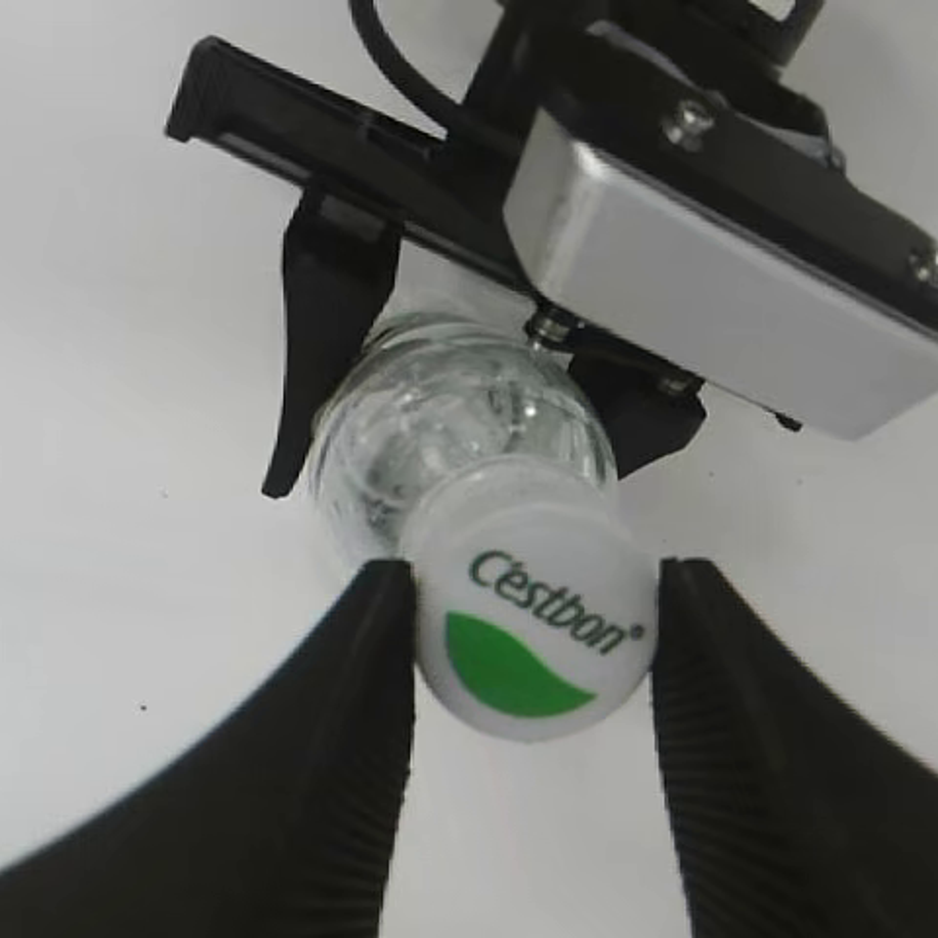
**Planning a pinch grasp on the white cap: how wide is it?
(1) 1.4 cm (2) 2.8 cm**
2

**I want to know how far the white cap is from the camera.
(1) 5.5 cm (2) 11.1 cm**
2

